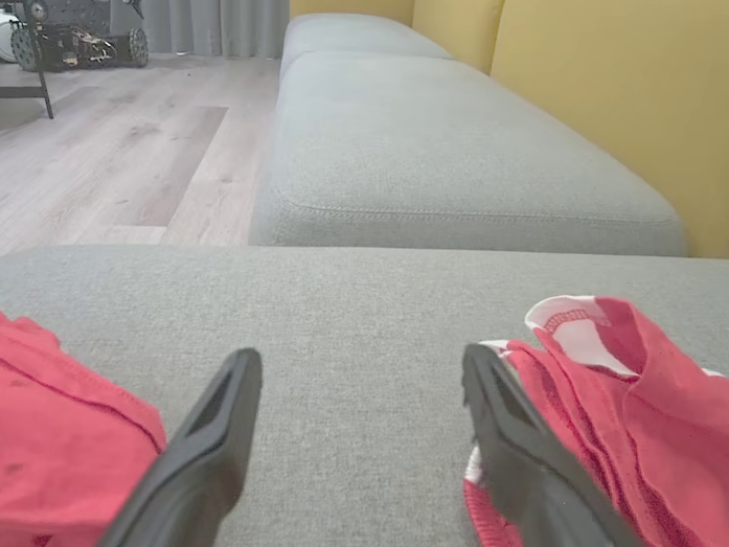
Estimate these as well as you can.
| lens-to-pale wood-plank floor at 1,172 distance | 148.2 cm |
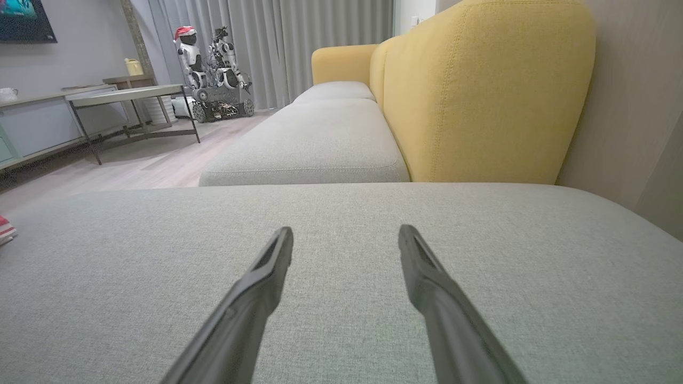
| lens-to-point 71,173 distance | 174.6 cm |
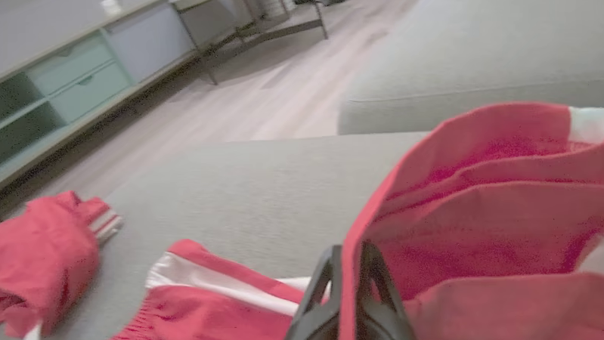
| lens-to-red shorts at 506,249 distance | 11.9 cm |
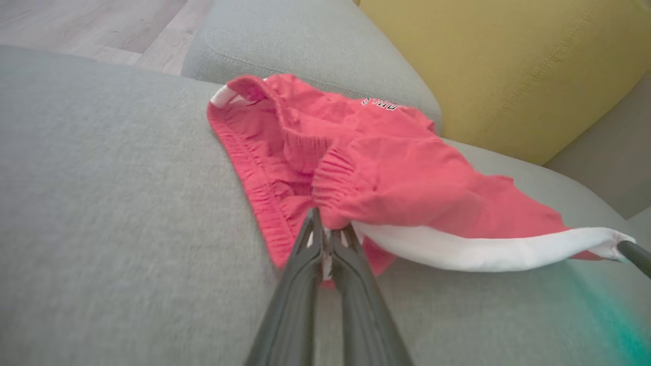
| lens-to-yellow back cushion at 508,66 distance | 49.8 cm |
